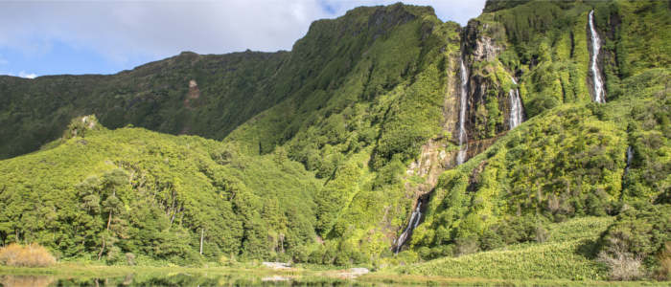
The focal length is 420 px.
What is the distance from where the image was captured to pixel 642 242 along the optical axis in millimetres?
47094

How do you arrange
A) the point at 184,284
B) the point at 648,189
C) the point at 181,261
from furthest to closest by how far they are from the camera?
the point at 181,261
the point at 648,189
the point at 184,284

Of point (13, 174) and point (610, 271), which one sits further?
point (13, 174)

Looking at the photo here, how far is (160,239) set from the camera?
244 feet

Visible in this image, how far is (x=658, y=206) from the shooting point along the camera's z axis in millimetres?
52875

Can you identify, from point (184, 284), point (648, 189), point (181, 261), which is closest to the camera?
point (184, 284)

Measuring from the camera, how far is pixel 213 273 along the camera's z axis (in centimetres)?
6525

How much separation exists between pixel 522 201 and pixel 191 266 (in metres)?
60.5

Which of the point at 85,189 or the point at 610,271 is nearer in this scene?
the point at 610,271

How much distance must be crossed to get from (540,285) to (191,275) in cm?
4479

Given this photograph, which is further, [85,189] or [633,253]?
[85,189]

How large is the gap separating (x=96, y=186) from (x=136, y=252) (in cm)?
1318

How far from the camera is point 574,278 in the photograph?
49.6 m

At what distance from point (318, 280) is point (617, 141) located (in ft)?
186

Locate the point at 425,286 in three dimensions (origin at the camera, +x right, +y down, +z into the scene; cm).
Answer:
(1124, 1797, 5275)

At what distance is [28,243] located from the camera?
63062 millimetres

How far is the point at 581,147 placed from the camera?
74938mm

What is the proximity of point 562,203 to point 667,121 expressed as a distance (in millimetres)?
23284

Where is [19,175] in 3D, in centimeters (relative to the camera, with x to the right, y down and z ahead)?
(-5505, 560, 7331)

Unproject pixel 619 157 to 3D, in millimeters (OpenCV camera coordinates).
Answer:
(47217, 2309, 69875)

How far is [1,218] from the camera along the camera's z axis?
211 ft

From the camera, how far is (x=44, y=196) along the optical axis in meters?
68.3

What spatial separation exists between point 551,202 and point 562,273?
2298 centimetres
